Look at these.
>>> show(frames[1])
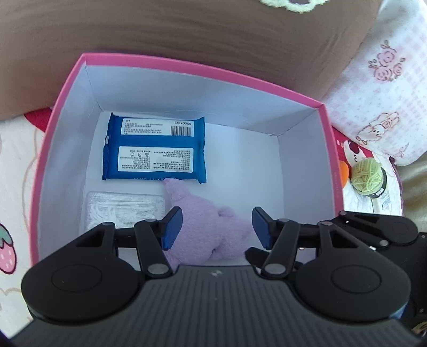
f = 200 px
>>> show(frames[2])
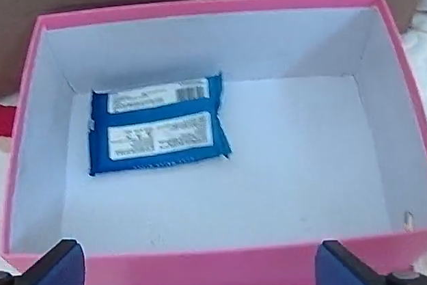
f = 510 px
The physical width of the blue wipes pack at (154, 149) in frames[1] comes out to 2.9 in.
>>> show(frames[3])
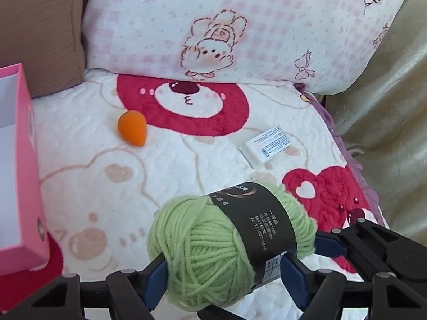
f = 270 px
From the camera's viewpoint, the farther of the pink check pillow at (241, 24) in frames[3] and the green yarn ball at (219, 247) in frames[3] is the pink check pillow.
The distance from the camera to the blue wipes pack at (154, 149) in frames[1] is 8.9 in.
